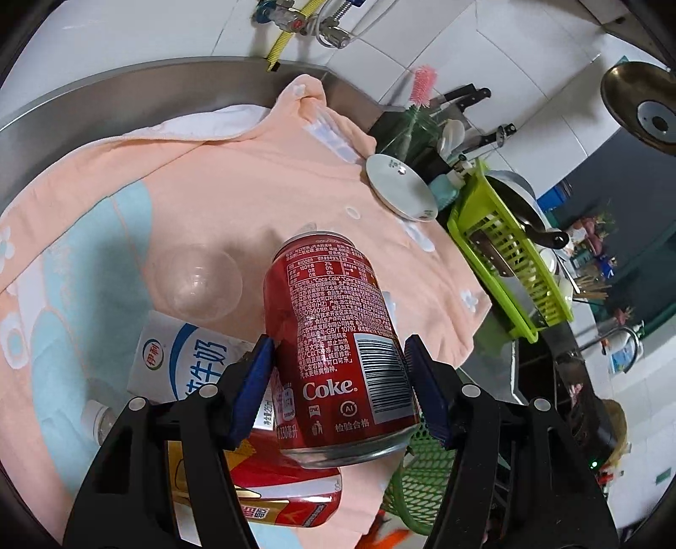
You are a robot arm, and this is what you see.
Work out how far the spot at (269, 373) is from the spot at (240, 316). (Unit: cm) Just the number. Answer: 14.2
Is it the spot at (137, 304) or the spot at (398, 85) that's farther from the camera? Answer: spot at (398, 85)
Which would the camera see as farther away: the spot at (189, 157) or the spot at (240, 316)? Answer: spot at (189, 157)
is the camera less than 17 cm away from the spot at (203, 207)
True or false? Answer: false
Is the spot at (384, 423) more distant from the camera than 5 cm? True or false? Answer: true
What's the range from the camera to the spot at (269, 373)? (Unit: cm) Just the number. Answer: 10.0
